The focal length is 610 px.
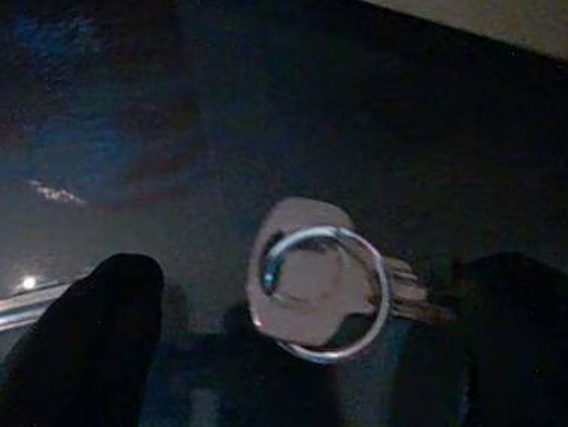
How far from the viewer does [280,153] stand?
0.440ft

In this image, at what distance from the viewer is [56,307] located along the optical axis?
8.3 centimetres

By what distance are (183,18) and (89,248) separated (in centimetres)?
5.7

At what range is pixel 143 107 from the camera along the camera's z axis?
0.135 metres

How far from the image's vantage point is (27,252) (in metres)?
0.126

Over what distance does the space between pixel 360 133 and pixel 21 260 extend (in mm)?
77

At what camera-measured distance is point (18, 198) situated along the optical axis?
129 millimetres

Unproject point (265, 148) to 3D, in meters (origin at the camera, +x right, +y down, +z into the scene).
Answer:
(-0.004, -0.014, 0.134)

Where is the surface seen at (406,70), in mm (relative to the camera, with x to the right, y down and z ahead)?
(28, -32, 139)

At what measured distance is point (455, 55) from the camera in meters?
0.139

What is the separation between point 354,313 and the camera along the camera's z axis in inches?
4.88

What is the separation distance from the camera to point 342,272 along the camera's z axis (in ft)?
0.412

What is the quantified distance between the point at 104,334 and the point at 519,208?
94 mm

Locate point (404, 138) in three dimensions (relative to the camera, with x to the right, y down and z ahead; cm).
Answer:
(2.6, -1.7, 13.6)

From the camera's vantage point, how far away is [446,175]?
13.4 cm

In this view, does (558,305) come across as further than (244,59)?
No

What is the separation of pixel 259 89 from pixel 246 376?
6.2 centimetres

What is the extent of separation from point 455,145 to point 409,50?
0.080 feet

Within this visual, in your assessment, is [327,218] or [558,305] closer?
[558,305]

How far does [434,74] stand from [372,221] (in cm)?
3.7
